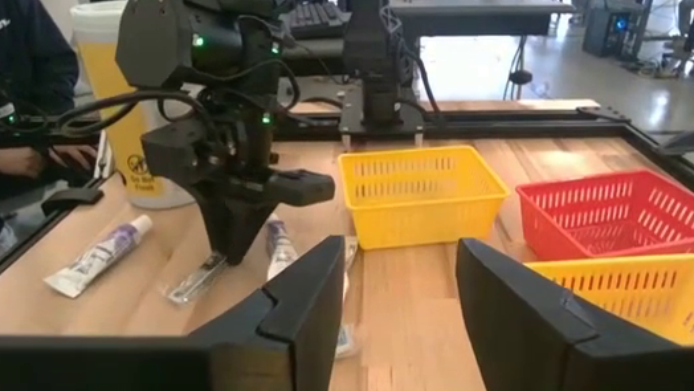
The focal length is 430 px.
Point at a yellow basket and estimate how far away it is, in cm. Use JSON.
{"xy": [412, 215], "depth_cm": 39.4}
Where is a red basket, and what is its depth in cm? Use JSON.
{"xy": [612, 215], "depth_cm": 43.0}
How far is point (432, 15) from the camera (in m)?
0.912
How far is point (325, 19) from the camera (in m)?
1.035
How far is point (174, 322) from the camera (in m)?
0.337
